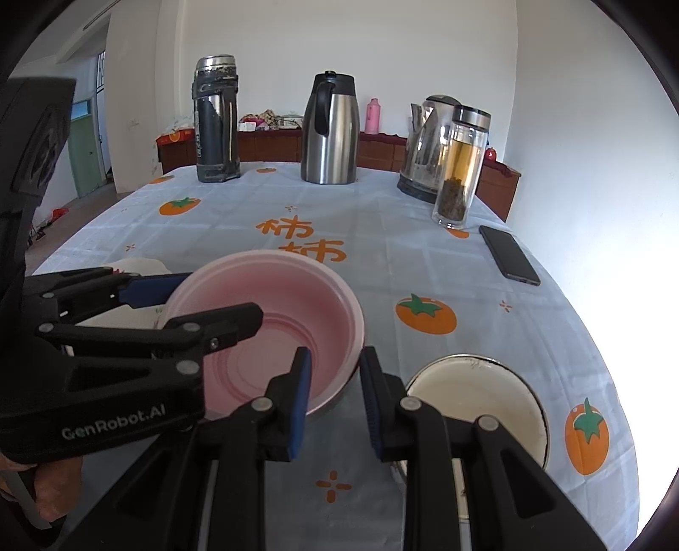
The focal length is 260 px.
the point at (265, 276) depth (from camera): 17.7 centimetres
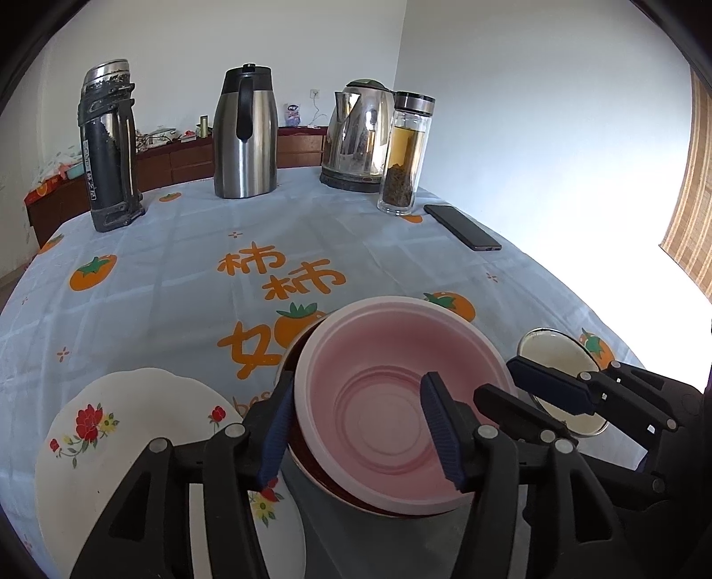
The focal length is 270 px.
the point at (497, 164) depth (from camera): 143.9 centimetres
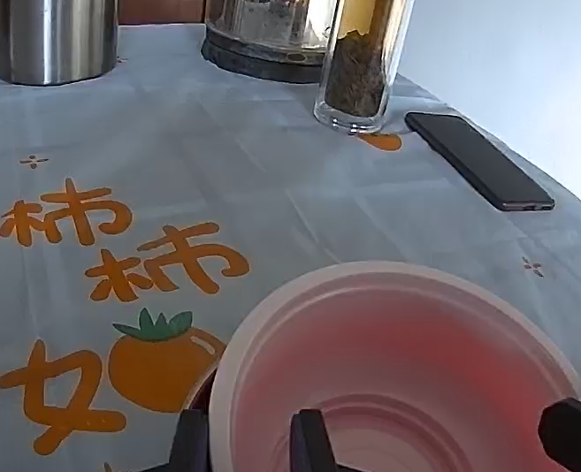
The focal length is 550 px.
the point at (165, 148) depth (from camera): 39.1 centimetres
